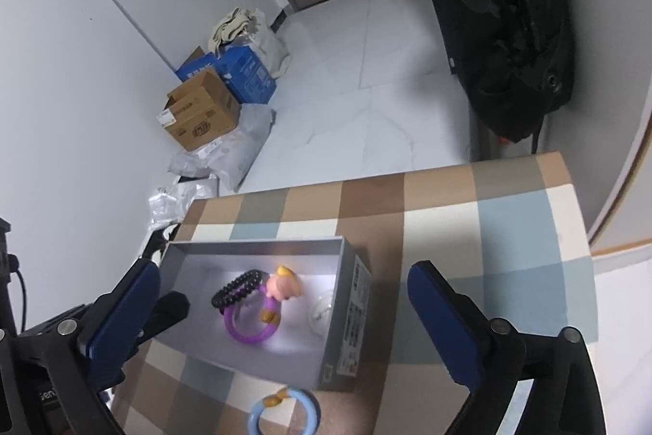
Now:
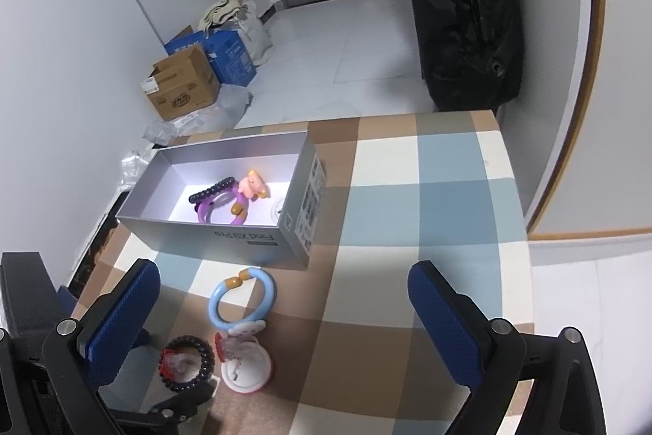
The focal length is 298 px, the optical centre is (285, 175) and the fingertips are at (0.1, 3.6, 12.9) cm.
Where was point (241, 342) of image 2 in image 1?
out of view
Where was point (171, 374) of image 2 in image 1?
out of view
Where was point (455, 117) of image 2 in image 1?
[520, 168]
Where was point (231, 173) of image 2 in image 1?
[257, 267]
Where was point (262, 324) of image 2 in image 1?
out of view
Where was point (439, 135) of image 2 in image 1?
[503, 199]
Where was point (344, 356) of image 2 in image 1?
out of view
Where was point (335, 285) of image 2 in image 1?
[385, 409]
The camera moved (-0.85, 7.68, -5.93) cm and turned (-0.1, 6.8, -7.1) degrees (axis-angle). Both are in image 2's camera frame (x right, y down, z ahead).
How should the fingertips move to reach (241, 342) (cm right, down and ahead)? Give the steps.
In image 1: out of view, so can't triangulate
Estimated depth ≈ 19.2 cm
Right of the camera ≈ -3.3 cm
Down from the camera ≈ 12.2 cm
Offset = (right, down, depth) − fingertips = (-3.3, 12.2, 19.2) − (0.1, 3.6, 12.9) = (-3.4, 8.6, 6.3) cm
Would closing now pinch that exact spot? no
